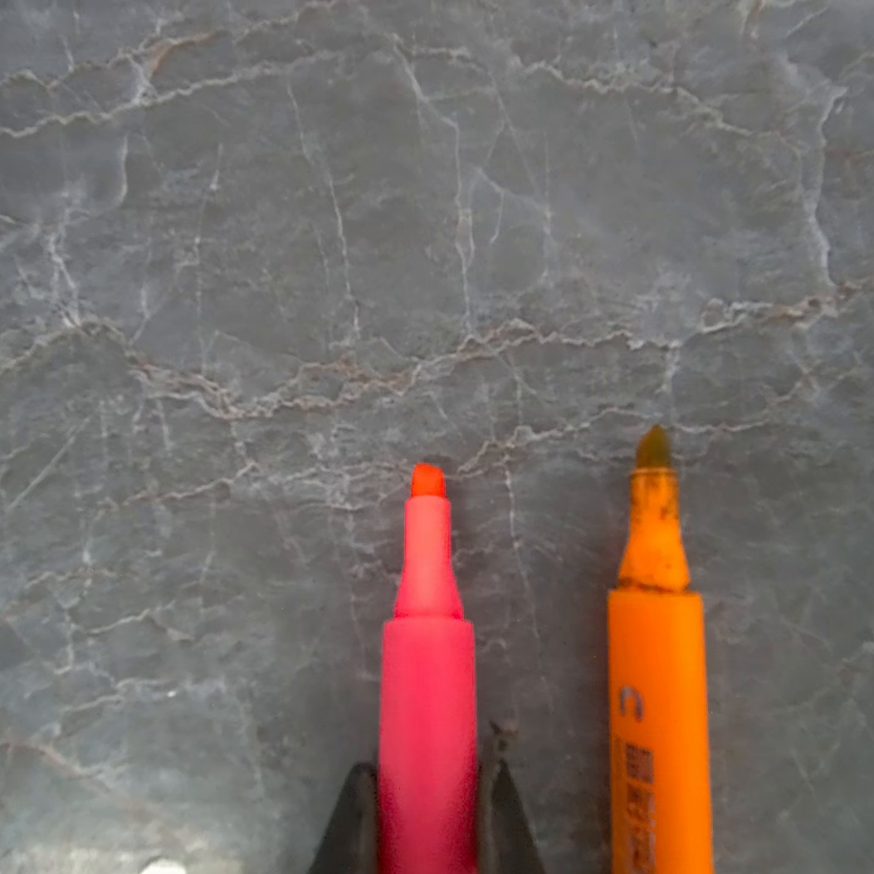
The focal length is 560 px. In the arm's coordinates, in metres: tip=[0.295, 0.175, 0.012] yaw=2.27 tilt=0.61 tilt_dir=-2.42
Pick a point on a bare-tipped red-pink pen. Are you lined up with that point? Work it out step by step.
Bare-tipped red-pink pen: at (427, 673)
Going straight down, the gripper lands at: (420, 804)
Error right in the image ≈ 0.000 m
Error up in the image ≈ 0.022 m
Image right, in the arm's axes = (cos(yaw), sin(yaw)) = (cos(2.27), sin(2.27)) = (-0.644, 0.765)
Image up, in the arm's axes = (-sin(yaw), cos(yaw)) = (-0.765, -0.644)
Move = error right × image right + error up × image up = 0.000 × (-0.644, 0.765) + 0.022 × (-0.765, -0.644) = (-0.017, -0.014) m
Goal = tip + move = (0.295, 0.175) + (-0.017, -0.014) = (0.278, 0.161) m
Distance to move = √((-0.017)² + (-0.014)²) = 0.022 m
Lined up (within 0.02 m)? 0.022 ≥ 0.02, so no
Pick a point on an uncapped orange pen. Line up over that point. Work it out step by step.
Uncapped orange pen: at (658, 733)
Going straight down, the gripper lands at: (420, 804)
Error right in the image ≈ 0.036 m
Error up in the image ≈ 0.014 m
Image right, in the arm's axes = (cos(yaw), sin(yaw)) = (cos(2.27), sin(2.27)) = (-0.644, 0.765)
Image up, in the arm's axes = (-sin(yaw), cos(yaw)) = (-0.765, -0.644)
Move = error right × image right + error up × image up = 0.036 × (-0.644, 0.765) + 0.014 × (-0.765, -0.644) = (-0.034, 0.019) m
Goal = tip + move = (0.295, 0.175) + (-0.034, 0.019) = (0.261, 0.194) m
Distance to move = √((-0.034)² + 0.019²) = 0.039 m
Lined up before moving (within 0.02 m)? 0.039 ≥ 0.02, so no
